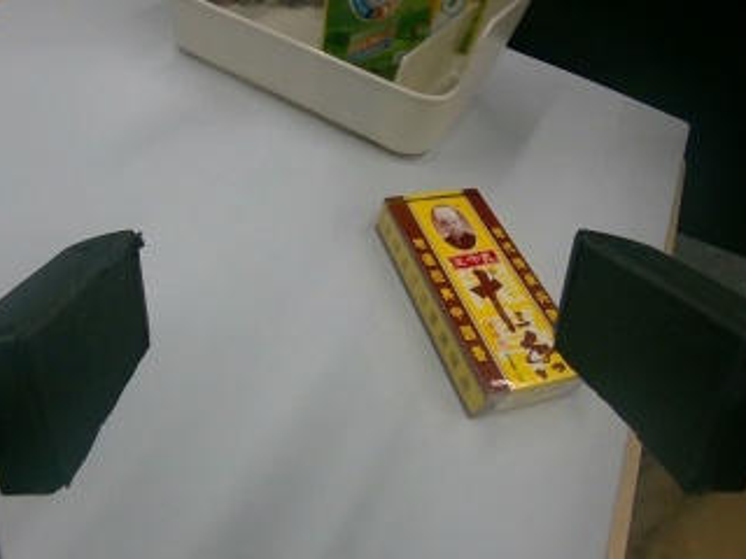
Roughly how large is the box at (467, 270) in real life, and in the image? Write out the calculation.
Physical span ≈ 12.0 cm
Opposite edges: (430, 194), (531, 401)
Apparent span = √((531 - 430)² + (401 - 194)²) = 230 px
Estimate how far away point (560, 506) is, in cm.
20.5
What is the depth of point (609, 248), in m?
0.085
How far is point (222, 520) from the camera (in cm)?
18.3
